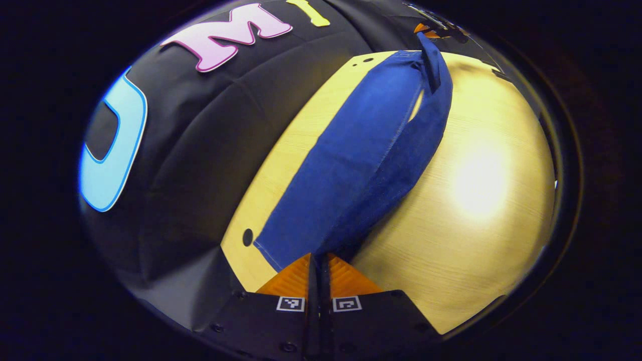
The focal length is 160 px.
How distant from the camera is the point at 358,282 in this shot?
0.08 m

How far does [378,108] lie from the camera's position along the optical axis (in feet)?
0.96

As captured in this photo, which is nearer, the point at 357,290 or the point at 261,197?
the point at 357,290

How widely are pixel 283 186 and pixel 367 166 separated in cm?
20.1

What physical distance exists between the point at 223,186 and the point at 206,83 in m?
0.29

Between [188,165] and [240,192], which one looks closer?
[188,165]

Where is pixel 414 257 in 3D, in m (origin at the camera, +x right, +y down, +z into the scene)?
(0.117, 0.104, 0.155)

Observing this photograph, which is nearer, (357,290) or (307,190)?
(357,290)

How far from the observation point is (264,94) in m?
0.33

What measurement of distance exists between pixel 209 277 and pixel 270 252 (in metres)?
0.28

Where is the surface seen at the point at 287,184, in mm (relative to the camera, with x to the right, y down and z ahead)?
(-76, 0, 358)

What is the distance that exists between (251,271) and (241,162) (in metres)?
0.32

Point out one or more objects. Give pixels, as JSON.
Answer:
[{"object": "pale wooden table", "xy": [476, 210]}]

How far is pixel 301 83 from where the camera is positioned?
1.312 ft

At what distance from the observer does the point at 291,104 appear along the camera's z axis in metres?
0.41

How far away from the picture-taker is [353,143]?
29.1cm

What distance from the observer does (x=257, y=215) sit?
0.38m

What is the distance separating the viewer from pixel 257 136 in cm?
38.0
